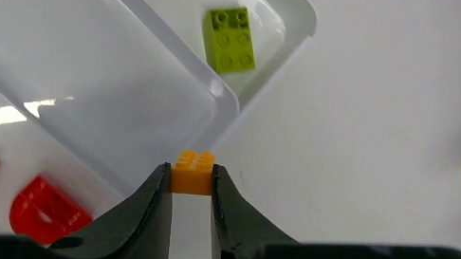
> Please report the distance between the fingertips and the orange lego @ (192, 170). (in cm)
1.0 cm.
